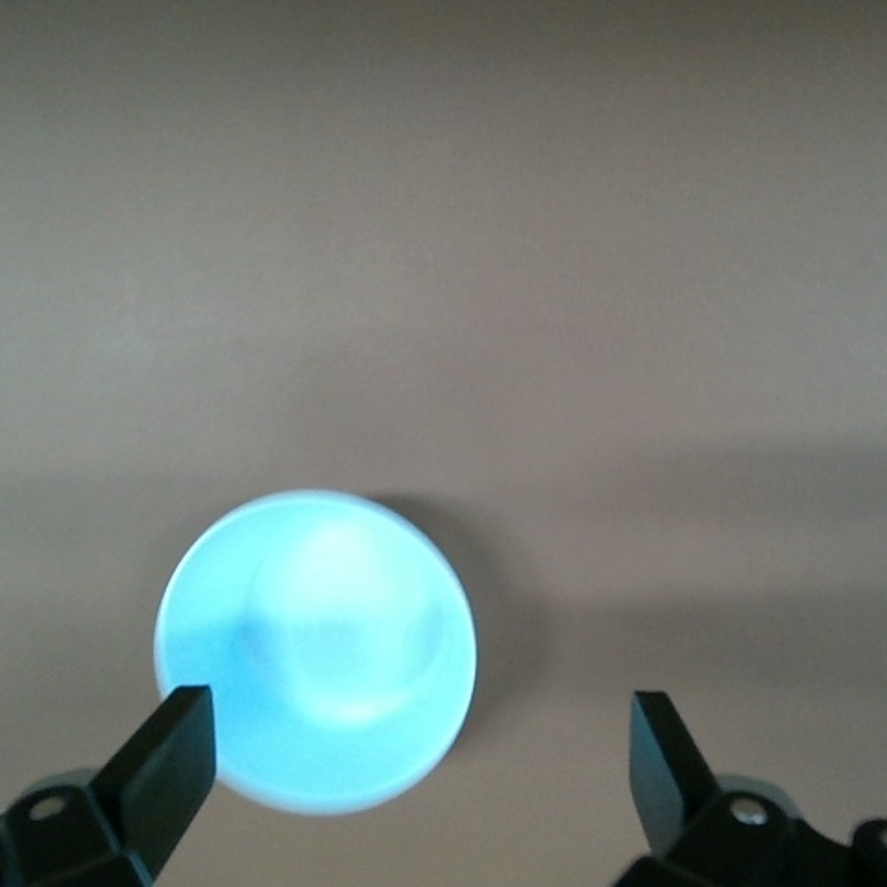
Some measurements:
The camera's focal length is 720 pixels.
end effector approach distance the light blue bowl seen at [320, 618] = 5 inches
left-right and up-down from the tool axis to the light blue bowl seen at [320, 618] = 2 inches left, then 1 inch down
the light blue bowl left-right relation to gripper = Left
